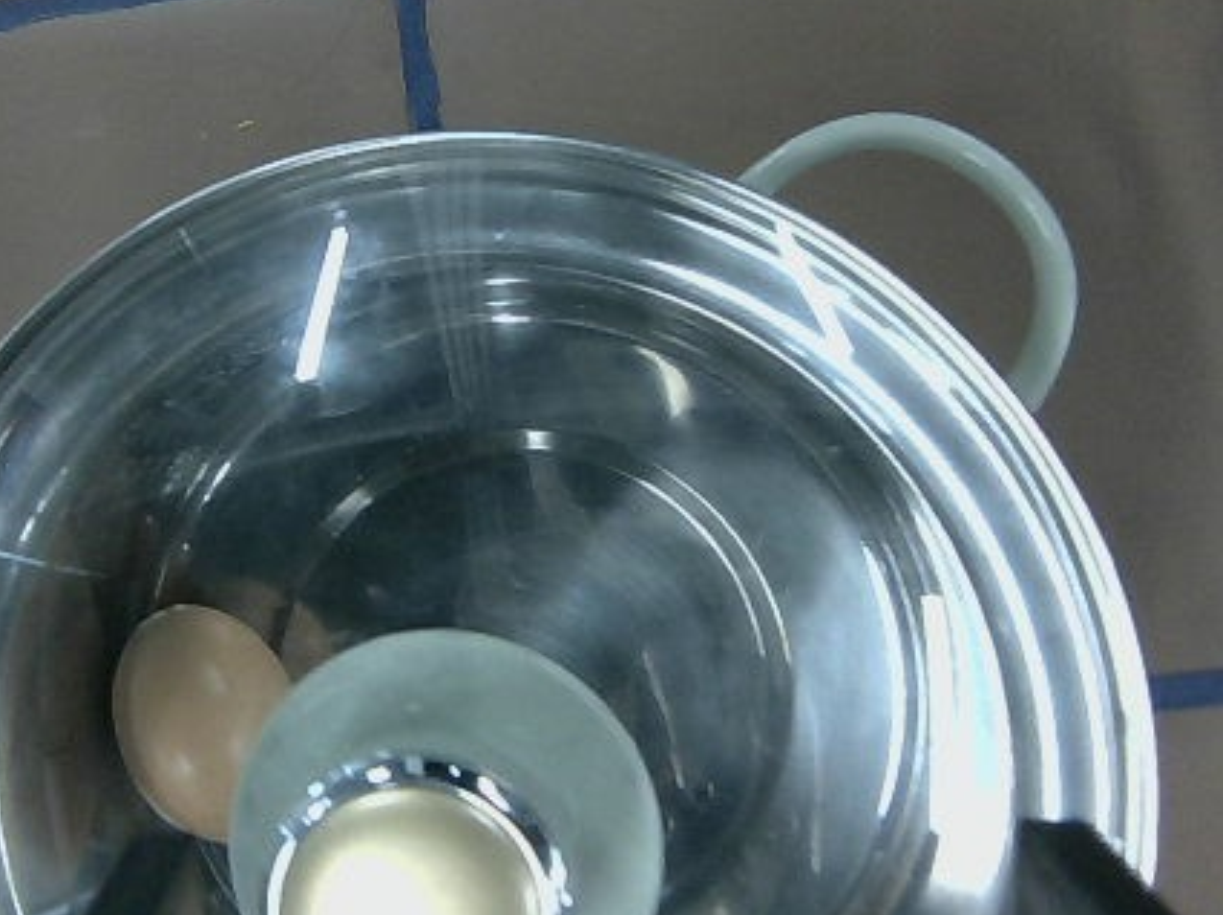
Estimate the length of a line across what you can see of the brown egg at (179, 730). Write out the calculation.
Real size ≈ 4.7 cm
Opposite edges: (150, 805), (226, 615)
Apparent size = √((226 - 150)² + (805 - 615)²) = 205 px
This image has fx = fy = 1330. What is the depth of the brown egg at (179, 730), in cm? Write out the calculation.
Distance from the camera = focal length · real size / apparent size = 1330 · 4.7 / 205 = 30.5 cm
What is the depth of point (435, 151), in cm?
25.5
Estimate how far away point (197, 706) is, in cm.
31.8
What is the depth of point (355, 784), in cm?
19.2
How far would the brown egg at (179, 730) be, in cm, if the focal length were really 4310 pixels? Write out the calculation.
Distance from the camera = focal length · real size / apparent size = 4310 · 4.7 / 205 = 98.8 cm
